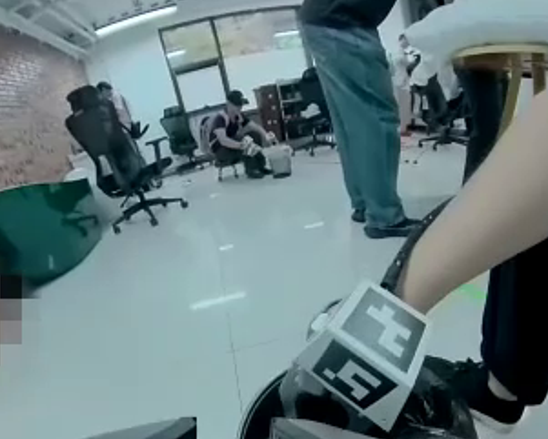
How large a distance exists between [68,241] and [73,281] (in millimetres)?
343

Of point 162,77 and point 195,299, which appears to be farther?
point 162,77

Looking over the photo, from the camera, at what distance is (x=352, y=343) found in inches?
6.32

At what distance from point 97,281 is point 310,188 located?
1.655 metres

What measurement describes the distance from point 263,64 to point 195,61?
3.295 feet

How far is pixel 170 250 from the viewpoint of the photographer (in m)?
1.511

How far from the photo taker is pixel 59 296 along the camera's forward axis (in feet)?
3.957

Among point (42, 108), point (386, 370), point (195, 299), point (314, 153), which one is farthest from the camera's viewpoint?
point (314, 153)

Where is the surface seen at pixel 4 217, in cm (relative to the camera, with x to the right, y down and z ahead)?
(-147.9, -10.2, 112.6)

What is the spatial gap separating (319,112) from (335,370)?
12.141 ft

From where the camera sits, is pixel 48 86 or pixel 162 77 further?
pixel 162 77

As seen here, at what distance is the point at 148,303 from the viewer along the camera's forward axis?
1028 mm

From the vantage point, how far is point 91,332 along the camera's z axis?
34.67 inches

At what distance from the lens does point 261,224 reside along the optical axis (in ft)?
5.406

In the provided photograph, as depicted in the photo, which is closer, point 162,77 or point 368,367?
point 368,367

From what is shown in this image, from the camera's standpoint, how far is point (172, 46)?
150.15 inches

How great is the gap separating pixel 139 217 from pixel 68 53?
3.161 m

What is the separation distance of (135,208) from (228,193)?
824 mm

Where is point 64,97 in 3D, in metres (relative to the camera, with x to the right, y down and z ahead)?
(-2.575, -1.737, 2.935)

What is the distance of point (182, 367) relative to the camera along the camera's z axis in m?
0.689

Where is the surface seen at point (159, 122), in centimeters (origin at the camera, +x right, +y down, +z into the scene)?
(-170.8, -155.7, 406.3)

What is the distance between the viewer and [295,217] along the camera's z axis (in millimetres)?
1670

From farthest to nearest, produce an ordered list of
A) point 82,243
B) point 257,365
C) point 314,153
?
1. point 314,153
2. point 82,243
3. point 257,365
